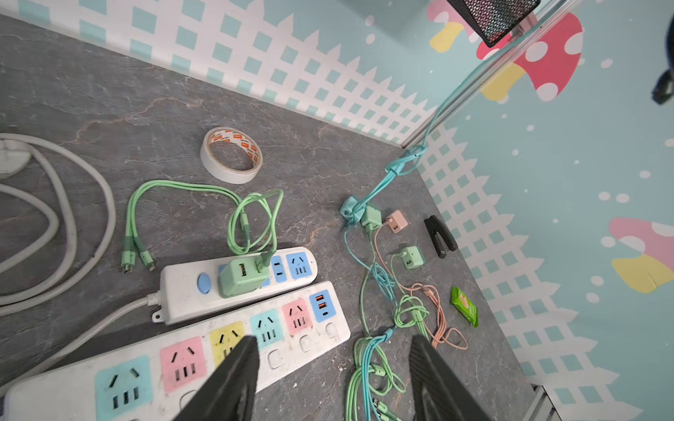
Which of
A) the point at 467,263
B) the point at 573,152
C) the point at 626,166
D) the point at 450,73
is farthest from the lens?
the point at 467,263

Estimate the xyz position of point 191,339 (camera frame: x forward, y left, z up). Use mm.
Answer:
(240, 136, -112)

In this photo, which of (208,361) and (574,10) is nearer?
(208,361)

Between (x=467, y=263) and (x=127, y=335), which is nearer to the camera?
(x=127, y=335)

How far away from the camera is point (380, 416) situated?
0.345 m

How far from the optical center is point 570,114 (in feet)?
2.076

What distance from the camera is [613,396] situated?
56.3cm

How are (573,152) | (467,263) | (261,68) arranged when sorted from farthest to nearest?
(467,263)
(573,152)
(261,68)

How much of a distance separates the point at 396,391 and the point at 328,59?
0.596 m

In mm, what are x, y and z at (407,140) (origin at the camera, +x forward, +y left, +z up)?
(920, -252, 236)

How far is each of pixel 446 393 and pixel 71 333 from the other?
0.300 m

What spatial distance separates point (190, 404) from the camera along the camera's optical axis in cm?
6.0

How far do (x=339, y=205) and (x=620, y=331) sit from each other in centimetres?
63.7

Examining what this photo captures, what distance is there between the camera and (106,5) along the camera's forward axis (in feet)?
1.178

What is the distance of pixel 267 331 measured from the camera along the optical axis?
0.285 metres

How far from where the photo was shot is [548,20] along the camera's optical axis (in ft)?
2.175

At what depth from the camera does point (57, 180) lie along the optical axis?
10.00 inches

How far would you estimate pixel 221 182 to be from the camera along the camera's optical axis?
1.236 ft

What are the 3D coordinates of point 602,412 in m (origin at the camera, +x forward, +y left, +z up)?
(0.572, -0.565, -0.403)

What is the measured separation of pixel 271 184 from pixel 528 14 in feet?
1.624

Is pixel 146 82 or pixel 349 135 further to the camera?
pixel 349 135

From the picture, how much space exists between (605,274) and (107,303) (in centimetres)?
86.8

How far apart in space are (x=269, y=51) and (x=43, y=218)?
42.5 centimetres
